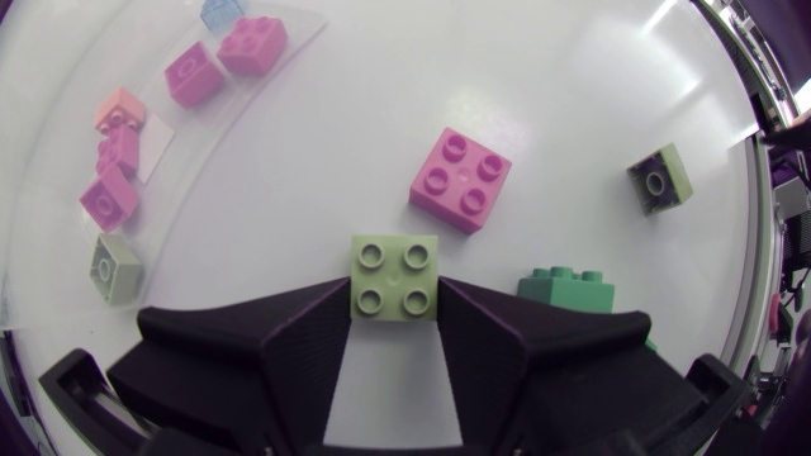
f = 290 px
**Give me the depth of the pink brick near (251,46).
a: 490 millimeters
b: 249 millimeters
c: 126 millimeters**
c

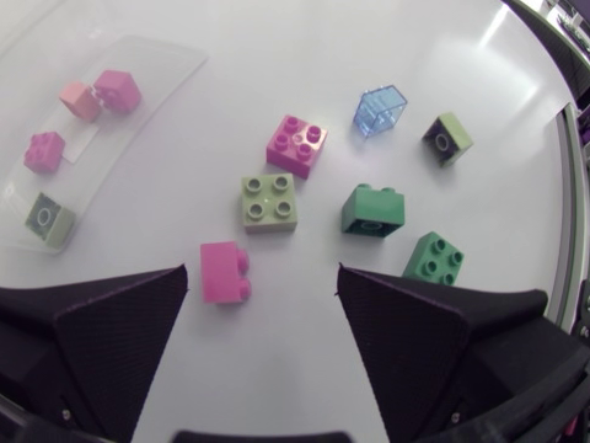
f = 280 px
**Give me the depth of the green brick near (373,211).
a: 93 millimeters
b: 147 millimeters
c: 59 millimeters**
b

